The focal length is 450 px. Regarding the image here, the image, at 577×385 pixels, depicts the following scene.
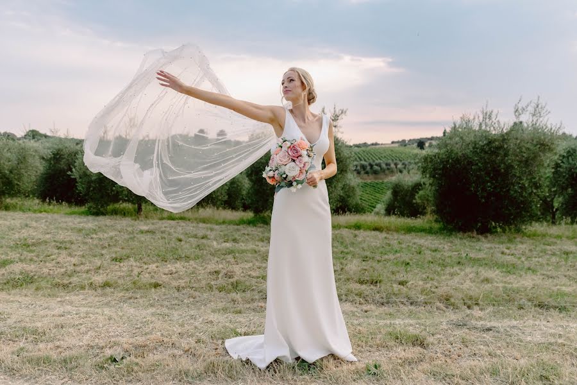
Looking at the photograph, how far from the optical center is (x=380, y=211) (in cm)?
3014

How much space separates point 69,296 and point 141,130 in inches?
189

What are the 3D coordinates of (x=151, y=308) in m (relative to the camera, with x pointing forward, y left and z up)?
(7.66, 2.35, -2.00)

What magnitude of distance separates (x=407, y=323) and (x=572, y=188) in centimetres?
1630

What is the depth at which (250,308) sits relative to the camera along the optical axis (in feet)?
25.8

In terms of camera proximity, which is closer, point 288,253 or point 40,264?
point 288,253

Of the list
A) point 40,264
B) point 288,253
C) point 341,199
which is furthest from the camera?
point 341,199

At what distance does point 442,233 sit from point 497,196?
2263 millimetres

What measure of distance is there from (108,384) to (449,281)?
7579mm

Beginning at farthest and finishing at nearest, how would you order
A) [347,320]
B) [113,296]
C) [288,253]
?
[113,296]
[347,320]
[288,253]

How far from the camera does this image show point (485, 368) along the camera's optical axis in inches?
188

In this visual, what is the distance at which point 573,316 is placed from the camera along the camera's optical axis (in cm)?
761

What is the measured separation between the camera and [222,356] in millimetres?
4984

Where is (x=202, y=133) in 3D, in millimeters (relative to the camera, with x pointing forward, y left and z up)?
(5961, 1144, 784)

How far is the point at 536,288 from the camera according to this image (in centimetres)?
934

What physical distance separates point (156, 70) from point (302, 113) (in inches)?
71.3

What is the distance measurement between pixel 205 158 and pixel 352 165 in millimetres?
13326

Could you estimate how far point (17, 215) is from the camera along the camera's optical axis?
16844 millimetres

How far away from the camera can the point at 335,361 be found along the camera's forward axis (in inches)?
188

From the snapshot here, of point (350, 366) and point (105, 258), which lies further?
point (105, 258)

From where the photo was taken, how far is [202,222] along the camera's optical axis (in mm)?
16922

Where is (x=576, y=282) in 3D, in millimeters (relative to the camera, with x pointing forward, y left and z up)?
(10195, -6576, -2045)

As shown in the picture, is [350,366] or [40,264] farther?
[40,264]
